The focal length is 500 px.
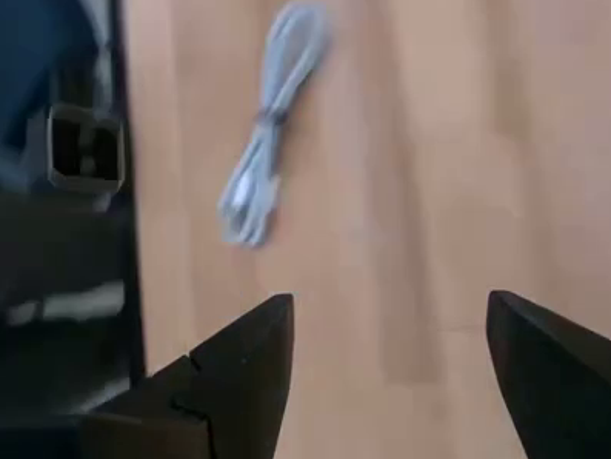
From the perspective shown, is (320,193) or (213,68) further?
(213,68)

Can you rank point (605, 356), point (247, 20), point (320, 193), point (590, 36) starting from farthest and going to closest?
point (247, 20)
point (320, 193)
point (590, 36)
point (605, 356)

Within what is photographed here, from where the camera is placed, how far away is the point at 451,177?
8.75 inches

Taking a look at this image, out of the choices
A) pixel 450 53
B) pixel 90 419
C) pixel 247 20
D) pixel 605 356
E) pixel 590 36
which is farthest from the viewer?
pixel 247 20

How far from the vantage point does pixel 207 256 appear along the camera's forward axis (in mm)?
309

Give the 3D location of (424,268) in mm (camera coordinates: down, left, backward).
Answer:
(18, -55, -227)

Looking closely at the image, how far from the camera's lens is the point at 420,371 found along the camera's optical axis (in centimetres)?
22.5

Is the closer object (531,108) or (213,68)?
(531,108)

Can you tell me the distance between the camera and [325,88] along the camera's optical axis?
0.871 feet

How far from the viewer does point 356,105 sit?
0.253 meters

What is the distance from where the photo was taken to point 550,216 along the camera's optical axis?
7.74 inches

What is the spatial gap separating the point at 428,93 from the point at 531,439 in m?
0.179

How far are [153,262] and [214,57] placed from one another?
0.138 metres

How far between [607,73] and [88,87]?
0.305 meters

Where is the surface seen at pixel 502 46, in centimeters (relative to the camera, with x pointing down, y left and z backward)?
(-8.0, -8.7, -21.2)

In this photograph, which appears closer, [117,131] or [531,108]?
[531,108]

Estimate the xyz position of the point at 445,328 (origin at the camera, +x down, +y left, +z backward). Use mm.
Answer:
(44, -63, -220)

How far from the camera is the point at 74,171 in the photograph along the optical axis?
303 millimetres

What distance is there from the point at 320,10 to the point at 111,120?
6.11 inches

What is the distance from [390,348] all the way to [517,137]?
0.367ft

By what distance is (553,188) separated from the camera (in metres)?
0.196

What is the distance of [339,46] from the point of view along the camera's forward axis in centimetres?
26.2

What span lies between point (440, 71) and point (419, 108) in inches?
0.76
